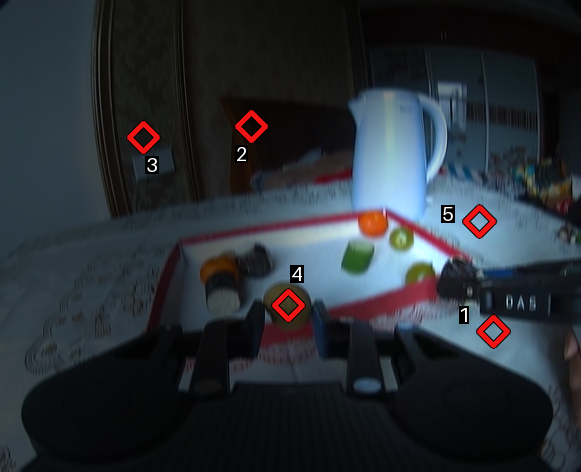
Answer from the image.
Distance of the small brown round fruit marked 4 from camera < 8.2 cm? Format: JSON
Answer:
{"value": false}
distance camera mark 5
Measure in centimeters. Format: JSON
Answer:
{"value_cm": 42.1}
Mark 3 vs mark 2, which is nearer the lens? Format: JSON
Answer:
{"value": "mark 3"}
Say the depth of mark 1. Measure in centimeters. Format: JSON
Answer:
{"value_cm": 18.9}
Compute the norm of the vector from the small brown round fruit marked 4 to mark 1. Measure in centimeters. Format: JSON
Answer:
{"value_cm": 20.2}
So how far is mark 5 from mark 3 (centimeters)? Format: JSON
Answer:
{"value_cm": 104.2}
